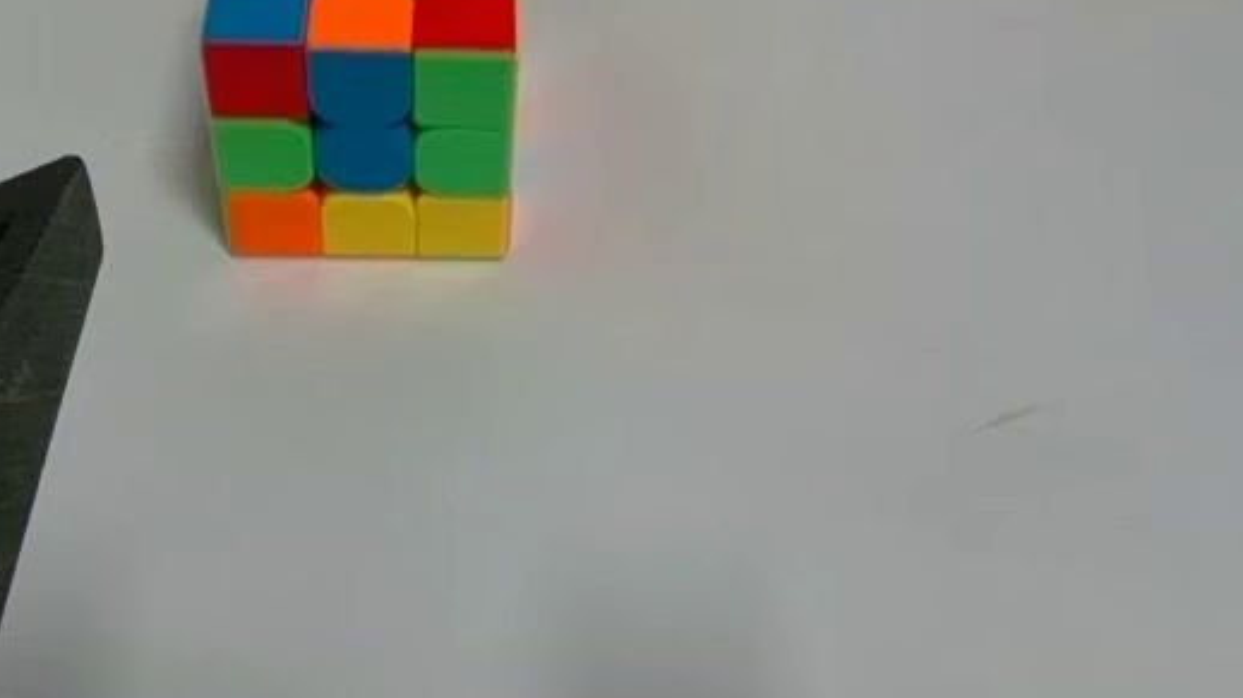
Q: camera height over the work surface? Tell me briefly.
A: The camera is at 238 mm.
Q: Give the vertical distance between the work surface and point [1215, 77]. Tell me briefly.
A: Its height is 0 mm.
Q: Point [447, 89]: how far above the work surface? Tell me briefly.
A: Its height is 46 mm.
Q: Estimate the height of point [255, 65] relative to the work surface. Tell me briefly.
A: It's 51 mm up.
